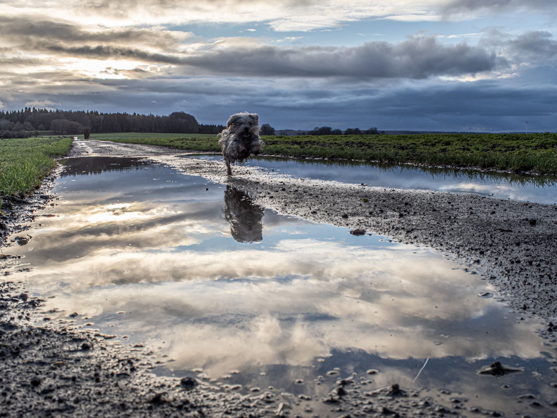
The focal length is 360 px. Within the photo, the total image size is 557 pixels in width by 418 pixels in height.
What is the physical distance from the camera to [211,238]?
22.3ft

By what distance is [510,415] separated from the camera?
2.59m

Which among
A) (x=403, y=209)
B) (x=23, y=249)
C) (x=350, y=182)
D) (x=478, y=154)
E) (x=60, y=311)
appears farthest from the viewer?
(x=478, y=154)

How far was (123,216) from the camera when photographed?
8.75 metres

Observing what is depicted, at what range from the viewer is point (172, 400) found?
8.80ft

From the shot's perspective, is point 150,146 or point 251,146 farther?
point 150,146

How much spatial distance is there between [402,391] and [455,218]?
6404 millimetres

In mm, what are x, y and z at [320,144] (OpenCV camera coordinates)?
(4729, -7219, 40765)

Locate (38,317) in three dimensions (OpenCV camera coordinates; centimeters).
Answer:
(-257, 116, 386)

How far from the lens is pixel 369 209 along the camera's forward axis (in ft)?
30.5

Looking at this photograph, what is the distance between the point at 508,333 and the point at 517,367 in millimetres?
594

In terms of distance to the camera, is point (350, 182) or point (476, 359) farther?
point (350, 182)

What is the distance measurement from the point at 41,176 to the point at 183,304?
14.9 m

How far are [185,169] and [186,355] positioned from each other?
707 inches

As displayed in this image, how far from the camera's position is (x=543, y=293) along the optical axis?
450cm

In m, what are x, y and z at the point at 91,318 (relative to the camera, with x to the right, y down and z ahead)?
(-2.00, 1.17, 3.86)

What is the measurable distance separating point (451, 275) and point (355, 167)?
1727 cm

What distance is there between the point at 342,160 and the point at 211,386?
2462cm

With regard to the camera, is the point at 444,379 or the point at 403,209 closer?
the point at 444,379

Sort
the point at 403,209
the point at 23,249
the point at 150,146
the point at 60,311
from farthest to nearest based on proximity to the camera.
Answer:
the point at 150,146, the point at 403,209, the point at 23,249, the point at 60,311

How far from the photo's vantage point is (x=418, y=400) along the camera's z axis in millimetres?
2736

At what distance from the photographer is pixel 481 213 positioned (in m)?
8.77

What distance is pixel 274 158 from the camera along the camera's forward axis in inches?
1143
